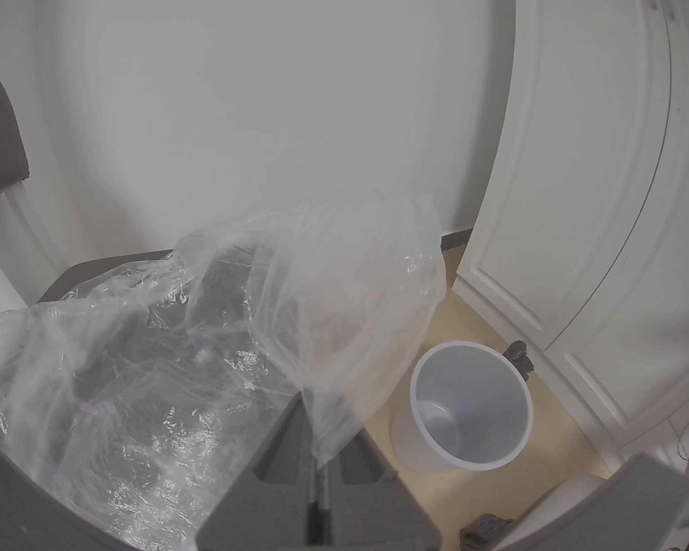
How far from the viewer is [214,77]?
34.1 centimetres

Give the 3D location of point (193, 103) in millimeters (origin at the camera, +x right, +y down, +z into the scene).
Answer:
(-299, -356, 353)

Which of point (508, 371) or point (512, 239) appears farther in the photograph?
point (512, 239)

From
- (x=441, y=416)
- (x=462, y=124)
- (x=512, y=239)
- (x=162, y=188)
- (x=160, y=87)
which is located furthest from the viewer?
(x=462, y=124)

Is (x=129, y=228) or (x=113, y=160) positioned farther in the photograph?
(x=129, y=228)

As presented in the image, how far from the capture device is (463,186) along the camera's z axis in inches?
35.23

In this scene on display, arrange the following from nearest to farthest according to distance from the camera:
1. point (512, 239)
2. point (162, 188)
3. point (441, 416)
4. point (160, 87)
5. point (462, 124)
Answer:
point (160, 87) < point (162, 188) < point (441, 416) < point (512, 239) < point (462, 124)

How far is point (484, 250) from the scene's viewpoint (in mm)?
703

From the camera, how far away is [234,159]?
46.8cm

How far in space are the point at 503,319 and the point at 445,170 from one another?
0.55 m

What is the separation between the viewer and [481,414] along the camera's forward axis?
0.43 metres

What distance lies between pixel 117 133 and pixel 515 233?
1.00 metres

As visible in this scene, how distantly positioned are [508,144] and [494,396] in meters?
0.62

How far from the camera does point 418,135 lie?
2.149ft

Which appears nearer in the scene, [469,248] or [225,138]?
[225,138]

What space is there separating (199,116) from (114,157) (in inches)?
8.20

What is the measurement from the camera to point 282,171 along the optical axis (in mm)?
541

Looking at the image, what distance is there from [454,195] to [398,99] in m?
0.48

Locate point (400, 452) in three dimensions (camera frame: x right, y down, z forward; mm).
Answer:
(129, 375, 427)

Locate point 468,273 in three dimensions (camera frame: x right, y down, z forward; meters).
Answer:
(0.435, -0.008, 0.784)

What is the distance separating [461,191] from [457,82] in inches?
16.75

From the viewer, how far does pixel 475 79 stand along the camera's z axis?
0.60 metres

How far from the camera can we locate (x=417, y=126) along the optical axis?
2.076ft
